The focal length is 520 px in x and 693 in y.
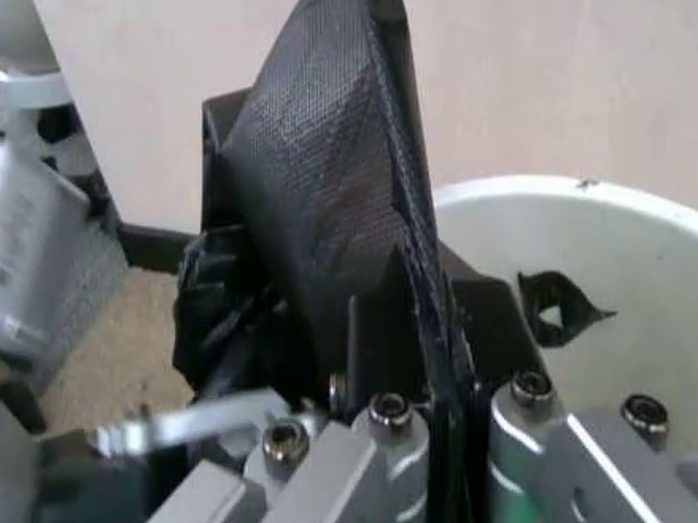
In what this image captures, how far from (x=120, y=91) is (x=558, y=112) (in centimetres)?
45.6

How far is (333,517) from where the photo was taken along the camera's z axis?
67 millimetres

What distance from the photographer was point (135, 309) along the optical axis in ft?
2.15

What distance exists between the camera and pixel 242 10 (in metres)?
0.47

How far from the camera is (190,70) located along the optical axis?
0.52 meters

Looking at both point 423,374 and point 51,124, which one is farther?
point 51,124

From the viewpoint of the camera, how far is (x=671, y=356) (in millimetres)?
249

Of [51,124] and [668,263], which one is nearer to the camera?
[668,263]

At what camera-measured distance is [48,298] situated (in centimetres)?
14.2

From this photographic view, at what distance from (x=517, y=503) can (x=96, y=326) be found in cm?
65.8

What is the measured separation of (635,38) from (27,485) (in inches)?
15.64

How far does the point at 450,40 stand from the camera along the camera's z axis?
41.1 cm

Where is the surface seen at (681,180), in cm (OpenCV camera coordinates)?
(25.9, -4.7, 39.2)

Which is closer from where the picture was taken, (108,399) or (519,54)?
(519,54)

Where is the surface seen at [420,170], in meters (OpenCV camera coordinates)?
(0.017, -0.016, 0.120)

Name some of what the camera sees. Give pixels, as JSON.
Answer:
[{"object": "bag", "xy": [331, 185]}]

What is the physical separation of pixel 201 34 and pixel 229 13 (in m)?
0.04

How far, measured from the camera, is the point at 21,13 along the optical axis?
0.82 metres
